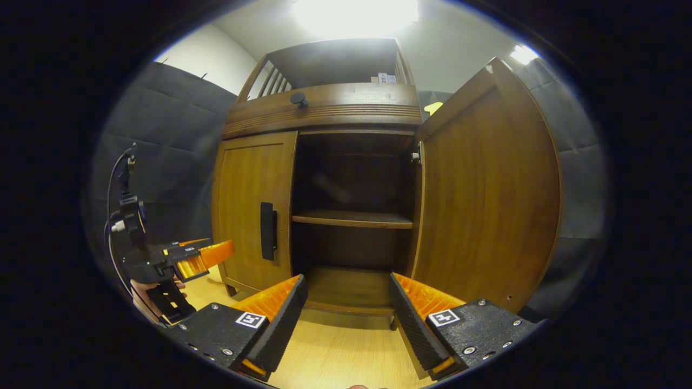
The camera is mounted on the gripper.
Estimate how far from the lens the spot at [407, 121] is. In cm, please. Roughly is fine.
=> 33
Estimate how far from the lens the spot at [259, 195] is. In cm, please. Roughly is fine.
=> 38
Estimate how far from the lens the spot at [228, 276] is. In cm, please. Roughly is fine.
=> 40
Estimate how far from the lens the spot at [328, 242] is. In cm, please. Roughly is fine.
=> 71
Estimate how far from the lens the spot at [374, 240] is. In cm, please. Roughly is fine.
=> 68
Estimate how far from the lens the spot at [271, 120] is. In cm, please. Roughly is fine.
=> 38
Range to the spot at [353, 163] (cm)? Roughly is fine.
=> 66
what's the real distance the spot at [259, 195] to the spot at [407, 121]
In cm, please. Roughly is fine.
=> 39
